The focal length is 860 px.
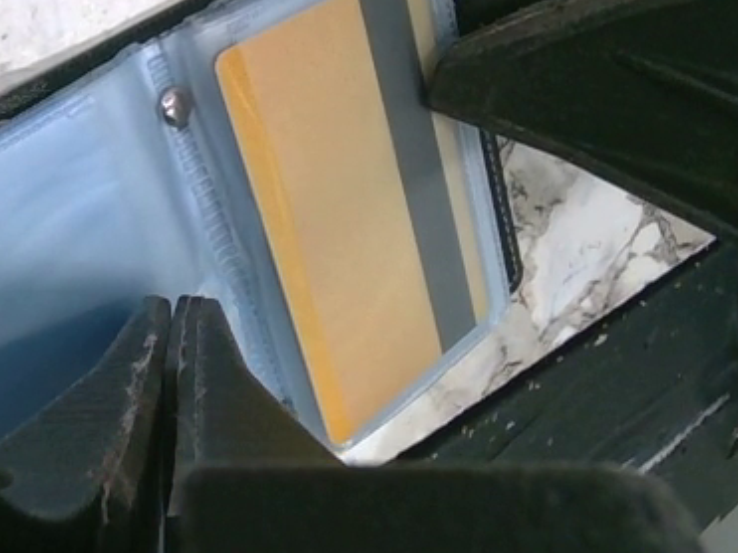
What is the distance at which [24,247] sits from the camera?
0.128 meters

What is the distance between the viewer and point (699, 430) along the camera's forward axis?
355mm

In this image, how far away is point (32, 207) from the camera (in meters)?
0.128

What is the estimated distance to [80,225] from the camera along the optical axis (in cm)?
13.4

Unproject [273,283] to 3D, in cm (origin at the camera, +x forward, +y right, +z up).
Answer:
(16.2, -1.8, -0.1)

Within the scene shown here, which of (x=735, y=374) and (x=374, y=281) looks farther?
(x=735, y=374)

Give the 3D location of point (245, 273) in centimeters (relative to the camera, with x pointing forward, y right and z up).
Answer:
(16.1, -2.4, 0.1)

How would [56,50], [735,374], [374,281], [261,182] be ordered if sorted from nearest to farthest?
[56,50] < [261,182] < [374,281] < [735,374]

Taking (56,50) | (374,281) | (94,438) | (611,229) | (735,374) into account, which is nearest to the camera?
(94,438)

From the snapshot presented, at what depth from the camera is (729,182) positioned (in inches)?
6.66

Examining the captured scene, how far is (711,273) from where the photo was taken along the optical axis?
33.5 centimetres

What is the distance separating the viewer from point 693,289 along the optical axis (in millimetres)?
327

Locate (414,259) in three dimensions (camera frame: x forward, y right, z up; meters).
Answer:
(0.190, 0.009, 0.004)

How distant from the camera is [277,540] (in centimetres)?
3.3

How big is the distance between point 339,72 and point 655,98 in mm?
57

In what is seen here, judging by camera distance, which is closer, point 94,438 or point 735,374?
point 94,438

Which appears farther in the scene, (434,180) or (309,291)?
(434,180)

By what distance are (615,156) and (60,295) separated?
0.106 meters

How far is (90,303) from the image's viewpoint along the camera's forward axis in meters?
0.138

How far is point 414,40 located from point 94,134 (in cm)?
7.2

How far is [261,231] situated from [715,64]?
0.083m

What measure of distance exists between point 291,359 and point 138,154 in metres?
0.052

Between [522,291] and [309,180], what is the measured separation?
0.337 feet
